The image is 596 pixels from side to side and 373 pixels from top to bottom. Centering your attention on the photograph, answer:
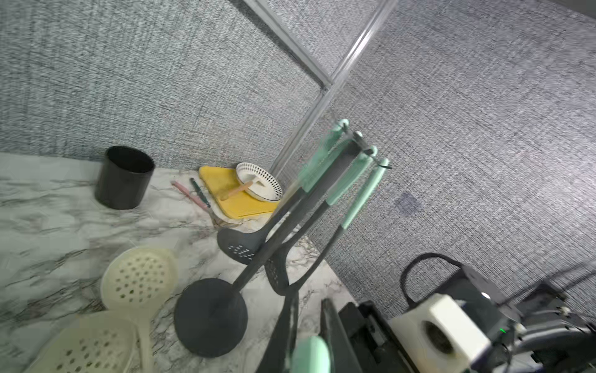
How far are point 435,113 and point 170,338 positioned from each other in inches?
33.03

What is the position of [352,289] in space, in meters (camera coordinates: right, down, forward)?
(0.181, 0.352, 0.787)

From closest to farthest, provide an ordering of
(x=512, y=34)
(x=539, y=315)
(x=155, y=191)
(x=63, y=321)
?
1. (x=63, y=321)
2. (x=539, y=315)
3. (x=155, y=191)
4. (x=512, y=34)

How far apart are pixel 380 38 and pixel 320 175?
0.716 m

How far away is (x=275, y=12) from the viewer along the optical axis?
1.633ft

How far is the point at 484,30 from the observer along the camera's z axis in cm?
60.2

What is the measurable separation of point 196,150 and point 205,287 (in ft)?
1.328

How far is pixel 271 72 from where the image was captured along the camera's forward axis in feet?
2.109

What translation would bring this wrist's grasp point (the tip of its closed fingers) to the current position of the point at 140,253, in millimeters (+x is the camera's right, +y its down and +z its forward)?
(-269, 47, 245)

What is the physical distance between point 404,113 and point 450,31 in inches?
9.90

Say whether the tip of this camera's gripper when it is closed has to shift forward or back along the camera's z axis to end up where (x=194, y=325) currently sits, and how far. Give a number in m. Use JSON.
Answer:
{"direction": "forward", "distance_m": 0.265}

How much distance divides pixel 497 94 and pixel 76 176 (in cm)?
103.7

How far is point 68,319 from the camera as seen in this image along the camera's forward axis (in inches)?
10.97

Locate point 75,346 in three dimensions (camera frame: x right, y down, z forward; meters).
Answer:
(-0.283, 0.180, 0.256)

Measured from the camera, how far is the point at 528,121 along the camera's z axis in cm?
55.4

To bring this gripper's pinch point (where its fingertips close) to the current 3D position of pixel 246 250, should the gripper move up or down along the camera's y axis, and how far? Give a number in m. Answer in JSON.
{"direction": "down", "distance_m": 0.045}

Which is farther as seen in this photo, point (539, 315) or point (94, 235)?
point (94, 235)

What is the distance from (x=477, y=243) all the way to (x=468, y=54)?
523mm

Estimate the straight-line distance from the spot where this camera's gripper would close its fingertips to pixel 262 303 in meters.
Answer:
0.439

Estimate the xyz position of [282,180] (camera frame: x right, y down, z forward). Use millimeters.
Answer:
(-101, -42, 954)

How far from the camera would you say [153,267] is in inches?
13.96

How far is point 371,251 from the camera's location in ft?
2.473

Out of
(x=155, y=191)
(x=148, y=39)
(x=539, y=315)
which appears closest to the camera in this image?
(x=539, y=315)

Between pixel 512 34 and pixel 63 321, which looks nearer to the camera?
pixel 63 321

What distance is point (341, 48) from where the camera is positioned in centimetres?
75.5

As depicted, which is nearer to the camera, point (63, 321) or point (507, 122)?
point (63, 321)

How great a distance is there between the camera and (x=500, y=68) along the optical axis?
23.00 inches
